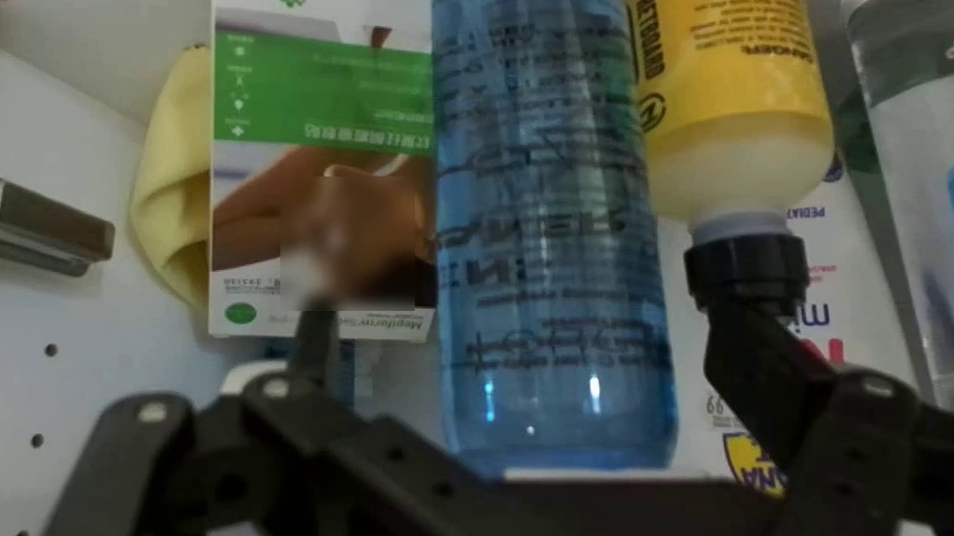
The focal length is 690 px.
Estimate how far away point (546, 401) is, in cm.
12.4
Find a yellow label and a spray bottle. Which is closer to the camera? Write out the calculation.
Yellow label: pixel (724, 7), depth ≈ 16.6 cm
Spray bottle: pixel (551, 185), depth ≈ 13.5 cm
Depths: 13.5 < 16.6
Answer: spray bottle
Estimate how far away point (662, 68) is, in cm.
16.9
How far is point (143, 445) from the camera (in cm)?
9.9
